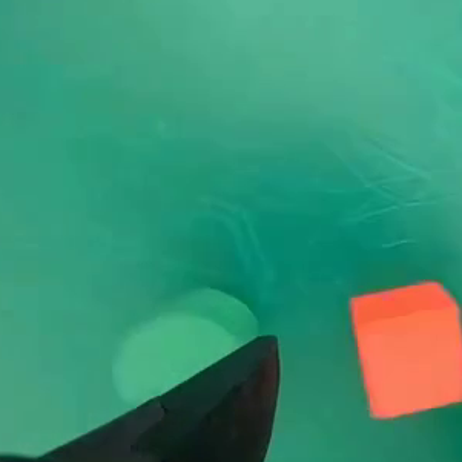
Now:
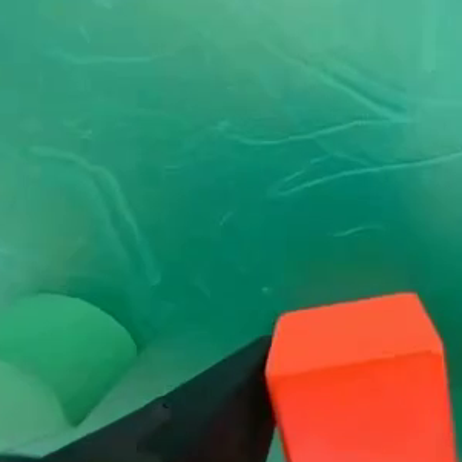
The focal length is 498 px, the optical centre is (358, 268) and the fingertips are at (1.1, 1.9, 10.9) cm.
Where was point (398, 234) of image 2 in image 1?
[423, 243]
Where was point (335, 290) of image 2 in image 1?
[384, 281]
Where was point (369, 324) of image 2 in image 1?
[409, 297]
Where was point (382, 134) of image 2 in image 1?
[412, 183]
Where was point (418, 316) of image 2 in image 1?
[441, 296]
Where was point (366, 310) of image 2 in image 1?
[406, 291]
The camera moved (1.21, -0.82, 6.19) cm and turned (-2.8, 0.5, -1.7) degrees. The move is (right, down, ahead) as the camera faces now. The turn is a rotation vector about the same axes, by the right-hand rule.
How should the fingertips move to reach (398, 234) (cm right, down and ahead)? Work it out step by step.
In image 1: (423, 243)
Lens distortion: small
Corrected for the turn = (423, 243) rotated by (2.8, -0.5, 1.7) degrees = (420, 220)
Parallax in x = 420 - 398 = 22 px
Pixels from centre = 420 - 358 = 62 px
Depth = (focal length * move right - pixels from centre * move ahead) / parallax = (498 * 1.21 - 62 * 6.19) / 22 = (602.58 - 383.78) / 22 = 218.8 / 22 = 9.9 cm
Right of the camera = (x - centre x) * depth / focal length = (398 - 358) * 9.9 / 498 = 0.8 cm
Down from the camera = (y - centre y) * depth / focal length = (234 - 268) * 9.9 / 498 = -0.7 cm
Offset = (right, down, depth) - fingertips = (0.8, -0.7, 9.9) - (1.1, 1.9, 10.9) = (-0.3, -2.6, -1.0) cm
Is that point where the fingertips would close? no
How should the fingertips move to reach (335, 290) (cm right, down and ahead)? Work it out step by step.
In image 1: (384, 281)
Lens distortion: small
Corrected for the turn = (384, 281) rotated by (2.8, -0.5, 1.7) degrees = (380, 257)
Parallax in x = 380 - 335 = 45 px
Pixels from centre = 380 - 358 = 22 px
Depth = (focal length * move right - pixels from centre * move ahead) / parallax = (498 * 1.21 - 22 * 6.19) / 45 = (602.58 - 136.18) / 45 = 466.4 / 45 = 10.4 cm
Right of the camera = (x - centre x) * depth / focal length = (335 - 358) * 10.4 / 498 = -0.5 cm
Down from the camera = (y - centre y) * depth / focal length = (290 - 268) * 10.4 / 498 = 0.5 cm
Offset = (right, down, depth) - fingertips = (-0.5, 0.5, 10.4) - (1.1, 1.9, 10.9) = (-1.6, -1.4, -0.5) cm
Is that point where the fingertips would close? maybe
